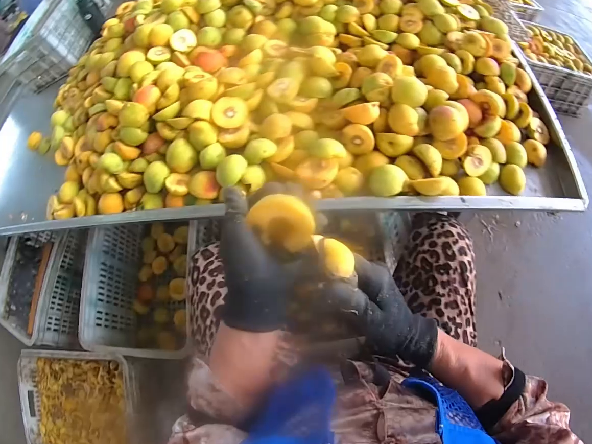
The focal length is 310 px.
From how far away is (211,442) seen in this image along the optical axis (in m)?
0.24

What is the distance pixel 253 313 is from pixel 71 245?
90.8cm

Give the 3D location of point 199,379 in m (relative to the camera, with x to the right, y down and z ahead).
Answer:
(-0.105, 0.167, 0.294)

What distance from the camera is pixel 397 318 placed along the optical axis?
28.6 cm

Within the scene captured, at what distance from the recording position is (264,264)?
30.3 cm

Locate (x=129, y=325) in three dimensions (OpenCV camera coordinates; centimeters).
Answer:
(-53.2, 31.7, 85.6)

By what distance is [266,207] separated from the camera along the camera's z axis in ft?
1.06

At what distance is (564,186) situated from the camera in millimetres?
499

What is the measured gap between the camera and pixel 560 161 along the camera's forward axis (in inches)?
20.28

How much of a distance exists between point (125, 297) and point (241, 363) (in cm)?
75.8

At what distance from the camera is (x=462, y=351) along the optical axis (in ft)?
0.92

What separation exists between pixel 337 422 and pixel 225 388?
119 mm

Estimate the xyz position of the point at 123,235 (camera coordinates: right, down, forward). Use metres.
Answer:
(-0.561, 0.035, 0.912)

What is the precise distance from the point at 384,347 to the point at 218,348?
172 millimetres

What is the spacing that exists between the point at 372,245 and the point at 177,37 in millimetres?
773

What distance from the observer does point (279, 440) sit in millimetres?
176

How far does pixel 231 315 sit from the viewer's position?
30.1cm

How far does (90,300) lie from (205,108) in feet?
1.93
